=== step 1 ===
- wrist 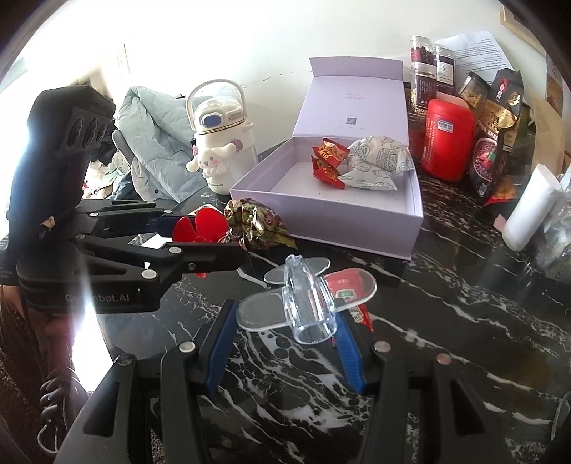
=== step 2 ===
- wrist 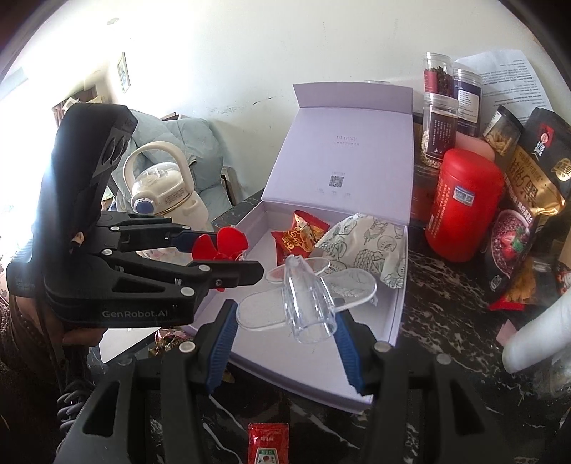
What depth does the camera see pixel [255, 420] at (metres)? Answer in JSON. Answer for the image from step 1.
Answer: {"estimate_m": 0.129}
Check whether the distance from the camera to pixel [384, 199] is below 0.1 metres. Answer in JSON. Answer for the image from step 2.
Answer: {"estimate": false}
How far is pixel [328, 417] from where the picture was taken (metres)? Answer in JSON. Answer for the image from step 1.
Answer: {"estimate_m": 0.125}
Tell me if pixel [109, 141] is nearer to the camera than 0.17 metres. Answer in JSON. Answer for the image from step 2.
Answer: {"estimate": true}
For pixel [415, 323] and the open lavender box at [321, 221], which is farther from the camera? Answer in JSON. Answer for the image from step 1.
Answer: {"estimate": "open lavender box at [321, 221]"}
